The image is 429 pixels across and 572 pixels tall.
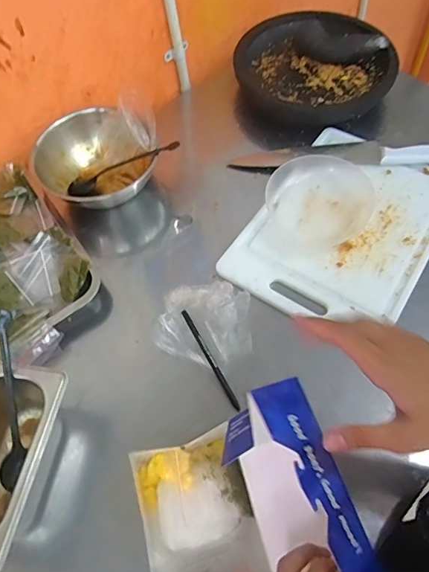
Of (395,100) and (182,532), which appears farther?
(395,100)

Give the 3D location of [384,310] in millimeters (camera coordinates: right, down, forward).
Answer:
(225, 32, 593)

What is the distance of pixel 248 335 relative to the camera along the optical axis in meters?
0.596

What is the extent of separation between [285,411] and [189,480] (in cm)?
14.1

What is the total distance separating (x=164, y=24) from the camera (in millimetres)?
802

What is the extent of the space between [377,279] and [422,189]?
0.186 m

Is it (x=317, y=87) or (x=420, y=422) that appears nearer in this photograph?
(x=420, y=422)

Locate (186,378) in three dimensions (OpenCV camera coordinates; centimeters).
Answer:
(-3.4, 11.6, 58.4)

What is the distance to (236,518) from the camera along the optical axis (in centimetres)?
46.8

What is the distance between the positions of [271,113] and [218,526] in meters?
0.638

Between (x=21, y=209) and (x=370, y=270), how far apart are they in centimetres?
52.0

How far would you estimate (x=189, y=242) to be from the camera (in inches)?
27.33

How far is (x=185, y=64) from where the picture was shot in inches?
34.59

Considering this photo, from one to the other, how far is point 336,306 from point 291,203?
0.177m

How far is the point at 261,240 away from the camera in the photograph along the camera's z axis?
648 millimetres

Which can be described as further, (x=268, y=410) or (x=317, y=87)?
(x=317, y=87)

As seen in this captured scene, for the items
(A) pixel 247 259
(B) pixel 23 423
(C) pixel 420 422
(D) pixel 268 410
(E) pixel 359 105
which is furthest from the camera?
(E) pixel 359 105

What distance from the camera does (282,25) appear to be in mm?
851

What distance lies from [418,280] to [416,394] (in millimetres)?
315

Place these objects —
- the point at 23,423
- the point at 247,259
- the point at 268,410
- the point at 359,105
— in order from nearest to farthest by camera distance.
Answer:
the point at 268,410
the point at 23,423
the point at 247,259
the point at 359,105

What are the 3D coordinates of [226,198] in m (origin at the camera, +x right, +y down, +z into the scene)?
(0.019, -0.141, 0.709)

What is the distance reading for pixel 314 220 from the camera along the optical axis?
0.663 m

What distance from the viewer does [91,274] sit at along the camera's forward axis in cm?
62.2
